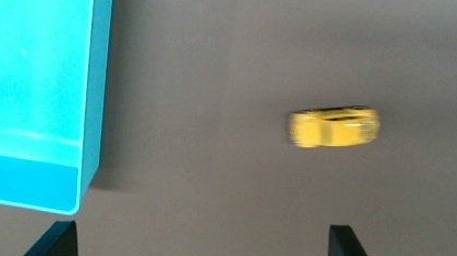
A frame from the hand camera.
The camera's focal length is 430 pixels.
* **fingertip distance (the yellow beetle car):** 0.40 m
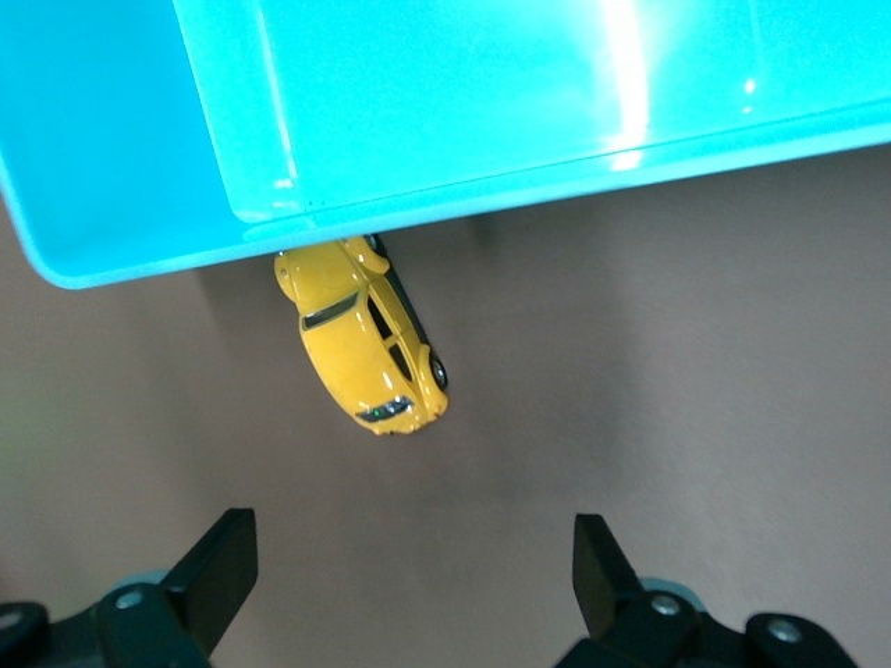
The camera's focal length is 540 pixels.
* **fingertip distance (the yellow beetle car):** 0.09 m
